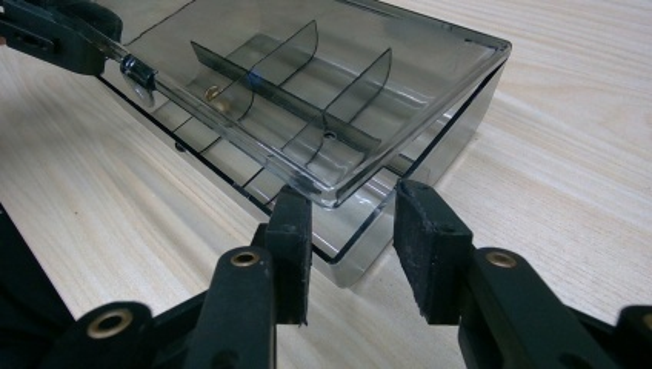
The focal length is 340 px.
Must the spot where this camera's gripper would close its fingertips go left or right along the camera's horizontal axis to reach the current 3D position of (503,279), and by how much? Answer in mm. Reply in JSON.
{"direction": "right", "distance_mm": 25}

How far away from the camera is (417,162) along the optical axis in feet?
0.347

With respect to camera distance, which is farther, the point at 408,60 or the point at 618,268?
the point at 408,60

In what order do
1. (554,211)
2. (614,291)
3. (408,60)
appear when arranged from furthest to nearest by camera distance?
(408,60), (554,211), (614,291)

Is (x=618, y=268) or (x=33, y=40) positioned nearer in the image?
(x=618, y=268)

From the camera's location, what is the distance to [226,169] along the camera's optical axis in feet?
0.624

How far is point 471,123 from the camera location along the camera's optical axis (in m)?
0.161

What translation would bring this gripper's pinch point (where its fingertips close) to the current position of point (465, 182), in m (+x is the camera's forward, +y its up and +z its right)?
(0.054, 0.008, 0.061)

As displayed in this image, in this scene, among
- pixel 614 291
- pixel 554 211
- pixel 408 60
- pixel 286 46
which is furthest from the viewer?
pixel 286 46

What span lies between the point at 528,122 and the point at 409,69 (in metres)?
0.071

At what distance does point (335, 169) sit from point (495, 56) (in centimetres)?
9.1

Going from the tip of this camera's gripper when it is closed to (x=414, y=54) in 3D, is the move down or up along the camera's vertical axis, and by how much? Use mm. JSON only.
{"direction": "up", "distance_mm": 77}

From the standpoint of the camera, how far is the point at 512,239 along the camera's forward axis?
148mm

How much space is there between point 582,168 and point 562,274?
2.29 inches

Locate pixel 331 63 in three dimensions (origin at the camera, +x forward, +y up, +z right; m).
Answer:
(0.229, 0.083, 0.004)

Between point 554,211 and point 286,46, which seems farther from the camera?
point 286,46

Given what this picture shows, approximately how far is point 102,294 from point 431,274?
0.527 ft

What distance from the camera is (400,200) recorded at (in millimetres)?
93

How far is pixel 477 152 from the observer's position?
6.89 inches

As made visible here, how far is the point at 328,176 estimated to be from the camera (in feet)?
0.582

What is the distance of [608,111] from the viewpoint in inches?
7.01

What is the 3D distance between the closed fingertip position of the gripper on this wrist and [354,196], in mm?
57

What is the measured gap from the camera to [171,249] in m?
0.169

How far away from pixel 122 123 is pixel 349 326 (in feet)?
0.655

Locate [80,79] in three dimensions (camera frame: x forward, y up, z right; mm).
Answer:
(261, 83, -193)

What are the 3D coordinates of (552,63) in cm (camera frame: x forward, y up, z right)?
(20.2, 7.4, 13.9)

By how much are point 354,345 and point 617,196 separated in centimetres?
13.7
